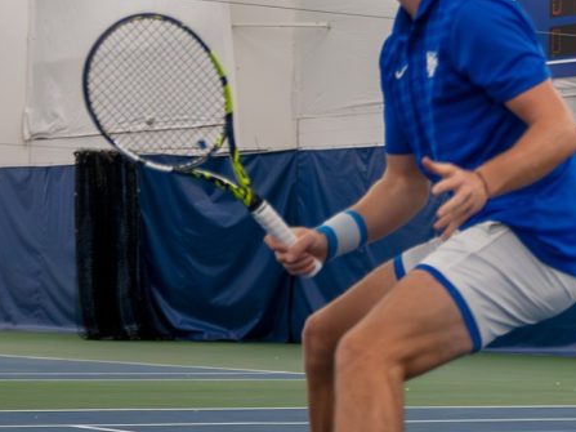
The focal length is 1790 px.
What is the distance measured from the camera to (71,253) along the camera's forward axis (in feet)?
78.8

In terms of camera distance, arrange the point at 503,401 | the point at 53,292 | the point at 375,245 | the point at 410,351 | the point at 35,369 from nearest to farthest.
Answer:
the point at 410,351 → the point at 503,401 → the point at 35,369 → the point at 375,245 → the point at 53,292

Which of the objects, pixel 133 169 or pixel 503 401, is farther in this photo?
pixel 133 169

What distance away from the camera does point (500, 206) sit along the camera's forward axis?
152 inches

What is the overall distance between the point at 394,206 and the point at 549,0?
12538mm

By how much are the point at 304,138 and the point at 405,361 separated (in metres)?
19.2

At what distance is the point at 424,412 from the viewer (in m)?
10.3

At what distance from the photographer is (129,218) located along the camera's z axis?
2274 cm

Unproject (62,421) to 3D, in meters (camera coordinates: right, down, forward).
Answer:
(-1.13, 1.03, 9.19)

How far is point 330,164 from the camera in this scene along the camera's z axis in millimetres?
20791

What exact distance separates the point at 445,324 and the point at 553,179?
0.43 m

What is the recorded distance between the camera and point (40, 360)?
54.6 ft

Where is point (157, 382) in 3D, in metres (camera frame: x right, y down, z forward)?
(-0.95, 1.22, 13.32)

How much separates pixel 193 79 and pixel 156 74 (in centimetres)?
64

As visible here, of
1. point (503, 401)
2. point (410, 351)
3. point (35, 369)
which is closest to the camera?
point (410, 351)

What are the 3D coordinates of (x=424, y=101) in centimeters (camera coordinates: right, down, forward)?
(31, -26, 400)

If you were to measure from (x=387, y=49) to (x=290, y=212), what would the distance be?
17.1m

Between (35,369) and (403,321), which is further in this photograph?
(35,369)

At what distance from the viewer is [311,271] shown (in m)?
3.99

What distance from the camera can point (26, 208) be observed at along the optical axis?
2494cm

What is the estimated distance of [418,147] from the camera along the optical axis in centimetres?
412

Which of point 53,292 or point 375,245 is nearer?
point 375,245

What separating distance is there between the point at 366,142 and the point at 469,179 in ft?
59.7
